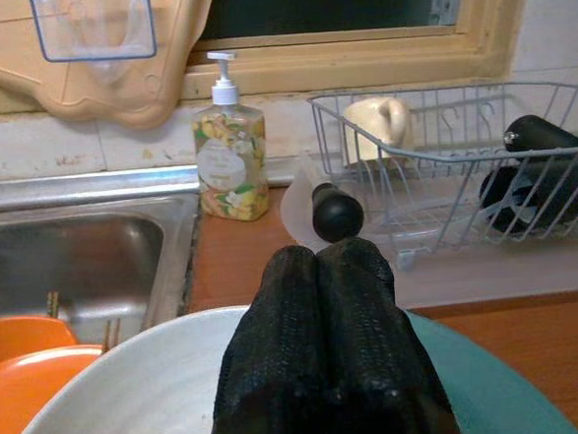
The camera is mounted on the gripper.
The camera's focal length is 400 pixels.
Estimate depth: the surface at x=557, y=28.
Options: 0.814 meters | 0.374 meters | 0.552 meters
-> 0.552 meters
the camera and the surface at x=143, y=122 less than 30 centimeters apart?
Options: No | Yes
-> No
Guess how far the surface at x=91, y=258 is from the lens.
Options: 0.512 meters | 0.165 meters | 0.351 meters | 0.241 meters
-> 0.512 meters
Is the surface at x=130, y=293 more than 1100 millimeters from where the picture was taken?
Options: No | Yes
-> No
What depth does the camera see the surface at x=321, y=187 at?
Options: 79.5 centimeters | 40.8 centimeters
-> 40.8 centimeters
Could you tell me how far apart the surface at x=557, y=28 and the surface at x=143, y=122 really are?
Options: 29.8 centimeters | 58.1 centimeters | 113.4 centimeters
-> 58.1 centimeters
